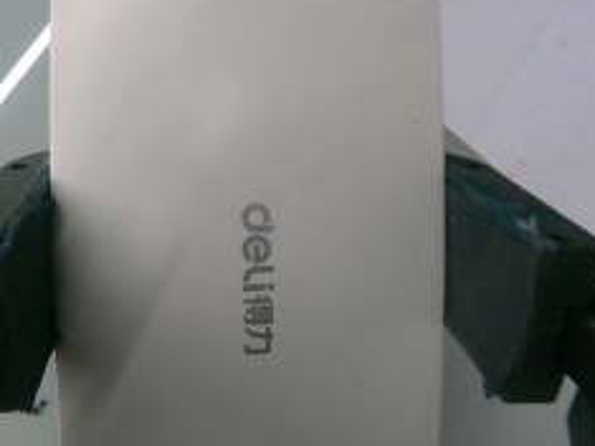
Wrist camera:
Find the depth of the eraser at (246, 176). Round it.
4 in

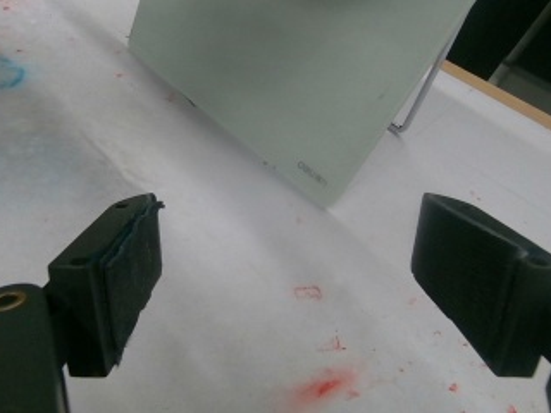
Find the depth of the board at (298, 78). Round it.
9 in

